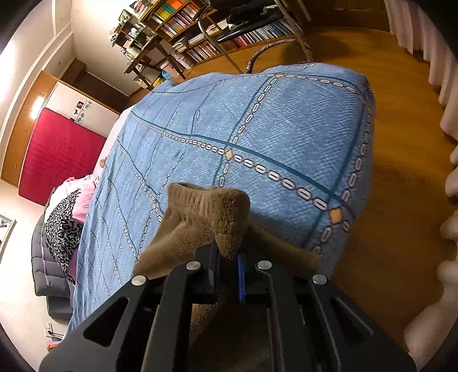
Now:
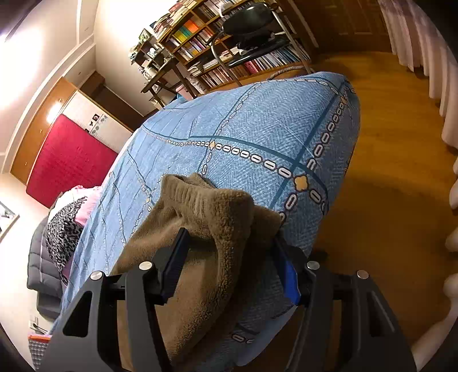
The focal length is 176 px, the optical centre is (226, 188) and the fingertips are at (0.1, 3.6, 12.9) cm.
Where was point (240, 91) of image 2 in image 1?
[252, 84]
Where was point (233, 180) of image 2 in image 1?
[262, 204]
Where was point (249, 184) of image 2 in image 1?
[282, 212]
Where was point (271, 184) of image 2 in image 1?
[306, 216]
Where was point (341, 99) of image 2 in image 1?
[367, 109]
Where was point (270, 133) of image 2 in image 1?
[303, 154]
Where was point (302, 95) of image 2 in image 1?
[332, 105]
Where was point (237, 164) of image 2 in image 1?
[265, 187]
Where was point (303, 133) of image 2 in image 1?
[338, 159]
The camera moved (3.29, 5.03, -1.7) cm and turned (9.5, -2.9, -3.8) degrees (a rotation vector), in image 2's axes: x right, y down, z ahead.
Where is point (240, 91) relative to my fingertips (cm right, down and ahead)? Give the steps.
Match in image 1: (252, 84)
Lens distortion: noticeable, but triangulation still works here
Corrected for the turn = (252, 84) rotated by (-9.5, 2.9, 3.8) degrees = (264, 121)
Shift in y = 121 - 91 = 30 px
Pixels from centre = 121 - 188 = -67 px
Depth = (focal length * move down - pixels from centre * move ahead) / shift = (176 * 5.03 - (-67) * (-1.7)) / 30 = (885.28 - 113.9) / 30 = 771.38 / 30 = 25.7 cm
Right of the camera ≈ 2.3 cm
Down from the camera ≈ -15.9 cm
From the fingertips = (right, down, depth) - fingertips = (2.3, -15.9, 25.7) - (0.1, 3.6, 12.9) = (2.2, -19.5, 12.8) cm
Between the fingers? no
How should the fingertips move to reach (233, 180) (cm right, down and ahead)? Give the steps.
Match in image 1: (262, 204)
Lens distortion: small
Corrected for the turn = (262, 204) rotated by (-9.5, 2.9, 3.8) degrees = (270, 237)
Shift in y = 237 - 180 = 57 px
Pixels from centre = 237 - 188 = 49 px
Depth = (focal length * move down - pixels from centre * move ahead) / shift = (176 * 5.03 - 49 * (-1.7)) / 57 = (885.28 - (-83.3)) / 57 = 968.58 / 57 = 17.0 cm
Right of the camera = (x - centre x) * depth / focal length = (233 - 226) * 17.0 / 176 = 0.7 cm
Down from the camera = (y - centre y) * depth / focal length = (180 - 188) * 17.0 / 176 = -0.8 cm
From the fingertips = (right, down, depth) - fingertips = (0.7, -0.8, 17.0) - (0.1, 3.6, 12.9) = (0.6, -4.4, 4.1) cm
Between the fingers? no
